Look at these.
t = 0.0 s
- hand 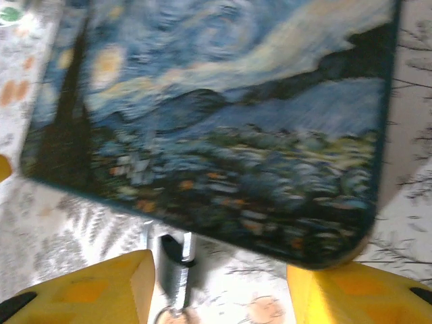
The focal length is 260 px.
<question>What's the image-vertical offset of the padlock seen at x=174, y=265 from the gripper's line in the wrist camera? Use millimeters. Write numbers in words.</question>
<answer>down: forty-eight millimetres</answer>
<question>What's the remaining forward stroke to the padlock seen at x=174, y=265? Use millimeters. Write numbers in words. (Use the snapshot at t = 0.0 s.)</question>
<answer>forty-four millimetres</answer>
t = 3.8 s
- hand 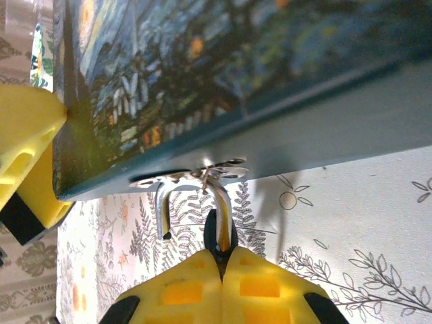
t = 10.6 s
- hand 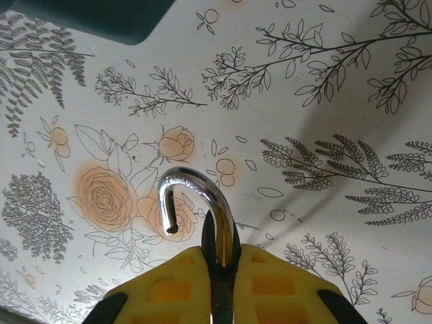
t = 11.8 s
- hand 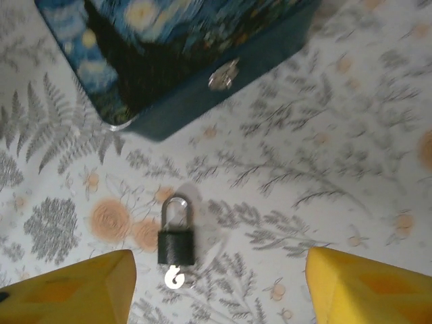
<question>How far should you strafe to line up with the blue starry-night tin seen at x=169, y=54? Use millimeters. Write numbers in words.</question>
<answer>left: thirty-two millimetres</answer>
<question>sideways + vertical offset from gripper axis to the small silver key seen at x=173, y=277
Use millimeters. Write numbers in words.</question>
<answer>left: thirty-nine millimetres, then down: one hundred seventeen millimetres</answer>
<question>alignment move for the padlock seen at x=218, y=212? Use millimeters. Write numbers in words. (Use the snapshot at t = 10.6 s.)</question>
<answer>left: one millimetre, then up: twenty-two millimetres</answer>
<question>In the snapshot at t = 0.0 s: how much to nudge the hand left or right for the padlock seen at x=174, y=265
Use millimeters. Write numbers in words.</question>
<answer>left: twenty-six millimetres</answer>
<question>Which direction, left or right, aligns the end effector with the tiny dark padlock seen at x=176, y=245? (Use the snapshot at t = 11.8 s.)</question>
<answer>left</answer>
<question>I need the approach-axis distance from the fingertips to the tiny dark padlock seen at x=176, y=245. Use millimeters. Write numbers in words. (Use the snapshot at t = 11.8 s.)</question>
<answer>one hundred millimetres</answer>
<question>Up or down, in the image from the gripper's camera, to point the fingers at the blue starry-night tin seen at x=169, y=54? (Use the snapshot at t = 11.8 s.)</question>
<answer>up</answer>
